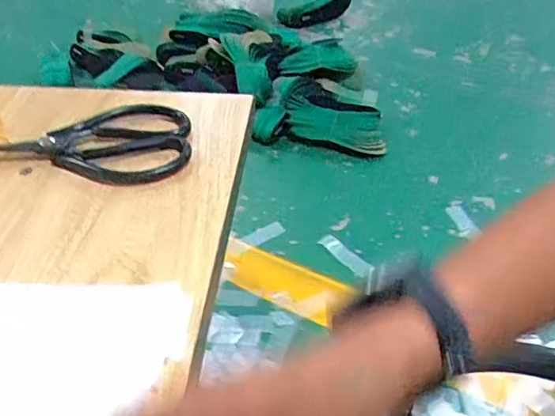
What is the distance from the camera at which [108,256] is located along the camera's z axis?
37.2 cm

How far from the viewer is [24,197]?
1.367 ft

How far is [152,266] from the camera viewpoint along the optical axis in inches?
14.18

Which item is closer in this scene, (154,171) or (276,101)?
(154,171)

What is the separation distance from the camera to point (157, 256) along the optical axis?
1.206ft

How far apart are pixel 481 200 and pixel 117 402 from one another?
4.438 ft

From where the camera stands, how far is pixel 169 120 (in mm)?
481

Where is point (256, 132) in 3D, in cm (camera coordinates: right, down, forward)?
(-6.6, -24.4, 174.1)

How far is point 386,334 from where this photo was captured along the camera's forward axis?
23.5 cm

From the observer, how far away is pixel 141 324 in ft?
1.060

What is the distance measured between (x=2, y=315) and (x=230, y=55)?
161.3cm

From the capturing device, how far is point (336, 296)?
1287 mm

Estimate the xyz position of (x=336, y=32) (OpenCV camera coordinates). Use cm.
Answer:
(24.0, -72.2, 222.9)

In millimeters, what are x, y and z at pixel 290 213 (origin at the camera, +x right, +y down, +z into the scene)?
(39, 15, 1594)

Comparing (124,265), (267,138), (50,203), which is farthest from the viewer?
(267,138)

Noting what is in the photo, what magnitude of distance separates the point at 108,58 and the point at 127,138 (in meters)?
1.832

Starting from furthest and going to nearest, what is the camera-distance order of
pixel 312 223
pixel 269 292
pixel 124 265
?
1. pixel 312 223
2. pixel 269 292
3. pixel 124 265

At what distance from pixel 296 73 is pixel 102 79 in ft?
2.607

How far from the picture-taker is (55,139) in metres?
0.451

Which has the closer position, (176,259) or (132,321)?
(132,321)

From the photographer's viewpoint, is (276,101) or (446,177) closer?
(446,177)

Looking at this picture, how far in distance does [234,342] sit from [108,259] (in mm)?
883

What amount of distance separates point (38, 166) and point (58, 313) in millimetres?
162
